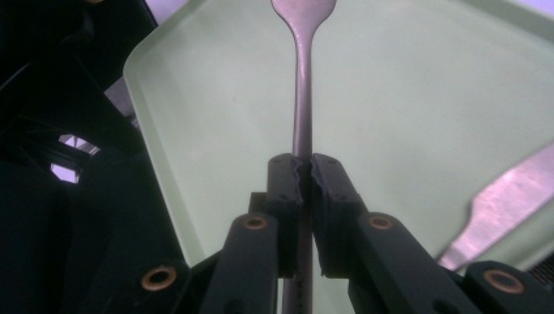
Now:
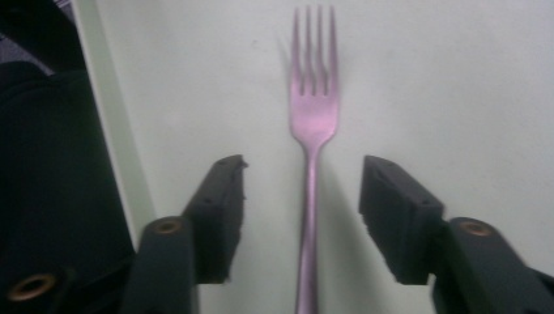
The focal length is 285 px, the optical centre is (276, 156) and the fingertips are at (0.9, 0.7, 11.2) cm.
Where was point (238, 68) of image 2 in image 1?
[226, 115]
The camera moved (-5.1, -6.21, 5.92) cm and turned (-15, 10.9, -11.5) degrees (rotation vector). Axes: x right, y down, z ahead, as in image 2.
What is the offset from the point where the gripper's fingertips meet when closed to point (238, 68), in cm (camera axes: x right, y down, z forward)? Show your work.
Same point in image 1: (226, 115)
Lens distortion: small
With the camera's turn undone = (226, 115) rotated by (15, -10.9, 11.5) degrees = (180, 13)
Shift in x = 180 - 238 = -58 px
Pixels from centre = 180 - 276 = -96 px
Depth = (focal length * move right - pixels from centre * move ahead) / shift = (285 * (-5.1) - (-96) * 5.92) / (-58) = (-1453.5 - (-568.32)) / (-58) = -885.18 / (-58) = 15.3 cm
Right of the camera = (x - centre x) * depth / focal length = (238 - 276) * 15.3 / 285 = -2.0 cm
Down from the camera = (y - centre y) * depth / focal length = (68 - 156) * 15.3 / 285 = -4.7 cm
Offset = (right, down, depth) - fingertips = (-2.0, -4.7, 15.3) - (0.9, 0.7, 11.2) = (-2.9, -5.4, 4.1) cm
If I closed now, would that point be between the fingertips? no
